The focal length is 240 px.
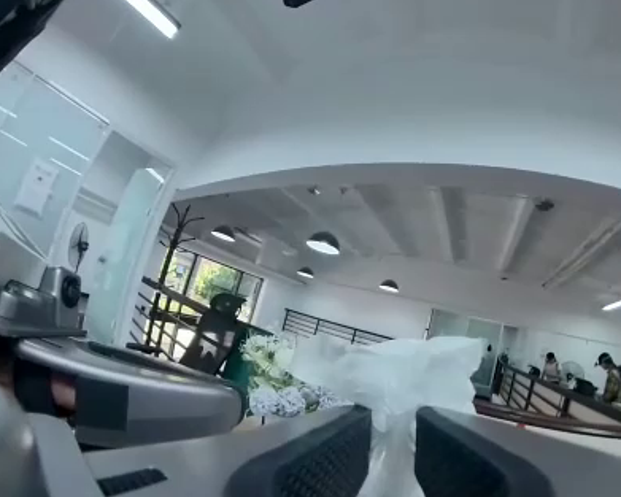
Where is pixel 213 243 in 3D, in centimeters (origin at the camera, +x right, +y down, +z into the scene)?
(-231.5, -14.8, 593.3)

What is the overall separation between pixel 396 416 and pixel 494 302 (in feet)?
19.372

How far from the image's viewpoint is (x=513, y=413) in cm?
52.2

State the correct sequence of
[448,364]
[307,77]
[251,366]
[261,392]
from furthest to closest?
[307,77] > [251,366] > [261,392] > [448,364]

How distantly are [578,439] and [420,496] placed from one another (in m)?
1.004

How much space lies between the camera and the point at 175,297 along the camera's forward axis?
2257mm

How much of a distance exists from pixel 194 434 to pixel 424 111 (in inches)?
70.64

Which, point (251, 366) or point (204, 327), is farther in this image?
point (204, 327)

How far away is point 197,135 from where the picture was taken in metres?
3.187

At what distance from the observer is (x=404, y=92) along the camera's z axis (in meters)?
1.565

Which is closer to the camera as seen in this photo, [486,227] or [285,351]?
[285,351]

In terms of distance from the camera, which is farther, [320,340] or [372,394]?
[320,340]

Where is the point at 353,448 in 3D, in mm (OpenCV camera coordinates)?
(12, 83, 78)

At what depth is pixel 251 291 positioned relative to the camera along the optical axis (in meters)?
7.130

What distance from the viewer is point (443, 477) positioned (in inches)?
2.21

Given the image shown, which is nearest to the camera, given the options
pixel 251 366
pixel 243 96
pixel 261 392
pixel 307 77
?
pixel 261 392

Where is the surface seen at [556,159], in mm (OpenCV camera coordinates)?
(1166, -530, 776)

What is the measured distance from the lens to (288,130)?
2.148m

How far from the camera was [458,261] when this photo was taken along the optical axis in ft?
15.439

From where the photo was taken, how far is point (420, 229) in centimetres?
434.8

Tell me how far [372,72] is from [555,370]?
5158mm

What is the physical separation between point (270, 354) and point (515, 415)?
902mm

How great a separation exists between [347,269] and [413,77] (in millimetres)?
5509
